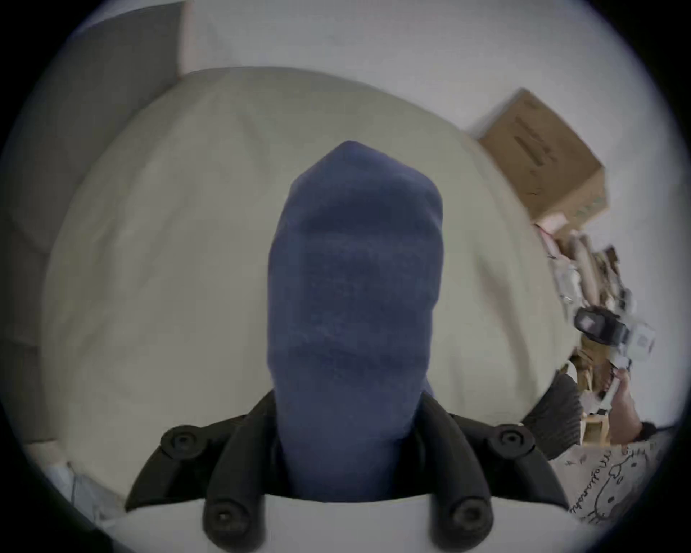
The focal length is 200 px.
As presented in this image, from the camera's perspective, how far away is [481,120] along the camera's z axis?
28.85 inches

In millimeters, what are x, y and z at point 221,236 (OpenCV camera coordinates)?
(-140, -46, 200)

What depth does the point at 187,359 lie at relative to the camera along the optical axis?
0.147 metres

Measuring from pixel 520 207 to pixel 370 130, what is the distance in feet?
2.486

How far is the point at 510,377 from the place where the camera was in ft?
0.871

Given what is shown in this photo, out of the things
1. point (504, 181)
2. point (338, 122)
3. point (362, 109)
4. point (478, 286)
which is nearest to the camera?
point (478, 286)

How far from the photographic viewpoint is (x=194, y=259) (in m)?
0.181

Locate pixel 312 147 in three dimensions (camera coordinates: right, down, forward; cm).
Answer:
(-5.7, -22.5, 30.5)

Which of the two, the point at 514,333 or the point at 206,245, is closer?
the point at 206,245

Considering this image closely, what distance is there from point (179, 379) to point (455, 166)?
2.364ft

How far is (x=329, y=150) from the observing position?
31.5cm

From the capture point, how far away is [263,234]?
0.218 metres

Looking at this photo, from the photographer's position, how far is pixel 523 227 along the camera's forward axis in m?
0.548

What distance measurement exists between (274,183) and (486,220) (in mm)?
468

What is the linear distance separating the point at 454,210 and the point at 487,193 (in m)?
0.276

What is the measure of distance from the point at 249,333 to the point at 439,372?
0.226 metres

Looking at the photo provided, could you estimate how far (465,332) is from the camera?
26.1 centimetres

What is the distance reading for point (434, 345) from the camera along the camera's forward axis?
0.235 metres

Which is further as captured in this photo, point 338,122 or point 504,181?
point 504,181

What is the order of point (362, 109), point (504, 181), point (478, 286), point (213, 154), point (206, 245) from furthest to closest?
point (504, 181), point (362, 109), point (478, 286), point (213, 154), point (206, 245)

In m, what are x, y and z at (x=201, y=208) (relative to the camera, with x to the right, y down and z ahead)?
(-0.178, -0.085, 0.203)

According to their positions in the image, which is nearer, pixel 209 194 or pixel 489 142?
pixel 209 194

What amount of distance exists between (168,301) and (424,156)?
1.859 ft
